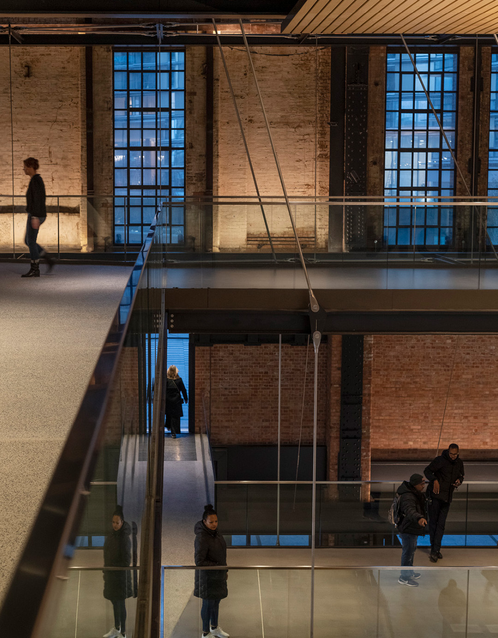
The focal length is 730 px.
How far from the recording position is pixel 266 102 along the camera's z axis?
1502 centimetres

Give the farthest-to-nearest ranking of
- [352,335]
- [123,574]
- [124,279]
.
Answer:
[352,335], [124,279], [123,574]

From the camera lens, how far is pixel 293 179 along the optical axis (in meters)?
15.0

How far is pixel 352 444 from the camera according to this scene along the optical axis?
1462cm

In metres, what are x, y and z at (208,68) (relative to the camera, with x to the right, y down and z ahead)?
(-0.83, -5.11, 14.79)

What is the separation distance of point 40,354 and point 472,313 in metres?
6.41

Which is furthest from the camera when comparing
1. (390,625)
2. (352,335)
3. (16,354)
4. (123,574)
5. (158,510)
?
(352,335)

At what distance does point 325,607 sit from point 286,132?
10474mm

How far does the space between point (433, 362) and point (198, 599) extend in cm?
1028

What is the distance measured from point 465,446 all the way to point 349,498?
5154 millimetres

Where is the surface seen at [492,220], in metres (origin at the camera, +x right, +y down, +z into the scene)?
(3.36, -1.36, 10.03)

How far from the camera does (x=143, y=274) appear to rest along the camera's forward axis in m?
4.04

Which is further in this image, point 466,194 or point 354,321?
point 466,194

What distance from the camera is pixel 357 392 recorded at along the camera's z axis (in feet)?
48.1

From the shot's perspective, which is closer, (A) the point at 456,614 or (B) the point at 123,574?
(B) the point at 123,574

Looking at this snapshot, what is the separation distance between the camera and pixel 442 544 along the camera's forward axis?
425 inches

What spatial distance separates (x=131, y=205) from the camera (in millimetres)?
15172

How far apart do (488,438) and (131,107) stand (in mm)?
10266

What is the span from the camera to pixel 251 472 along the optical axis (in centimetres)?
1496

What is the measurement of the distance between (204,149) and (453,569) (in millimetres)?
10569

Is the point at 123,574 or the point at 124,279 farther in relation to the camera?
the point at 124,279

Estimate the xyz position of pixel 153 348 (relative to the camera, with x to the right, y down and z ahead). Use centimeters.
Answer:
(-69, 22, 524)

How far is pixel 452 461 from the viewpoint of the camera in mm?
9203
